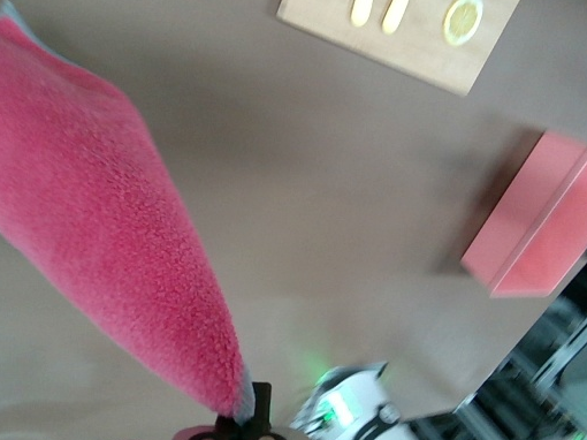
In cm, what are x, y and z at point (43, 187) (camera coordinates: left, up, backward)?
(8.8, 1.2, -15.3)

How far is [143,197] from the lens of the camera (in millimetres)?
150

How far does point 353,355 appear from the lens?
1001 millimetres

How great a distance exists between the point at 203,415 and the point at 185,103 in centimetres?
62.5

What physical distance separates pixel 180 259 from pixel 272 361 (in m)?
0.768

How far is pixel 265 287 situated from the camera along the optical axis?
28.91 inches

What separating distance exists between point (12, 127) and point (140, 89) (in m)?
0.333

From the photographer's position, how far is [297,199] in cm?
66.1

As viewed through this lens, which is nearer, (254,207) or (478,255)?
(254,207)

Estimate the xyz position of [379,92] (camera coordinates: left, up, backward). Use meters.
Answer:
(-0.117, 0.174, -0.624)

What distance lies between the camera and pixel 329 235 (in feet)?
2.421

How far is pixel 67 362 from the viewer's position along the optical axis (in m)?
0.623

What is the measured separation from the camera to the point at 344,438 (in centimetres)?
99.6

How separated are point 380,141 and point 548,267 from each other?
48.5 cm

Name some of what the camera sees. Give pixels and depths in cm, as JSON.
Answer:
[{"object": "cloth", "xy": [77, 187], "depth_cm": 15.2}]

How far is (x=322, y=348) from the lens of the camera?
3.023 ft

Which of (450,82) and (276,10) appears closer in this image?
(276,10)

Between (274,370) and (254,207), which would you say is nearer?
(254,207)
